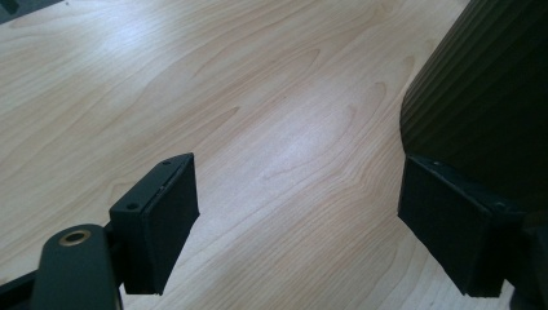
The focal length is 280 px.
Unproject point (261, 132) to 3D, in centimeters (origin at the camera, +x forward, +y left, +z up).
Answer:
(21.5, 0.9, 1.7)

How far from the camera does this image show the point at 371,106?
236 mm

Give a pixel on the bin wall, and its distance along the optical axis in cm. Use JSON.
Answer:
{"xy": [477, 97], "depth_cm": 15.3}

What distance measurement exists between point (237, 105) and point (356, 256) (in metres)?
0.140

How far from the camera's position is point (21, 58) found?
22.2 centimetres

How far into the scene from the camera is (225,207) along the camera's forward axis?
0.188 metres

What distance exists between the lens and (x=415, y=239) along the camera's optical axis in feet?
0.627

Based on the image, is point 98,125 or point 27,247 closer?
point 27,247

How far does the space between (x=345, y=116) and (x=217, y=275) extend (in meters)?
0.151

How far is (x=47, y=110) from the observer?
205 millimetres

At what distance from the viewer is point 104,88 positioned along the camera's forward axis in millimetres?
218

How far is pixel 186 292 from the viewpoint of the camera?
16.4 cm

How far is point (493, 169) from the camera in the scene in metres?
0.150

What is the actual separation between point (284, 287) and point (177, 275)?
6.5cm

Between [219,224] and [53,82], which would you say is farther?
[53,82]

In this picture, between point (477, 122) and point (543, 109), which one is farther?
point (477, 122)

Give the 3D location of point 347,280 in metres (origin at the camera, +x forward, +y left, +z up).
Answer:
(0.176, -0.046, -0.079)

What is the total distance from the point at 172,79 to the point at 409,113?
0.625ft
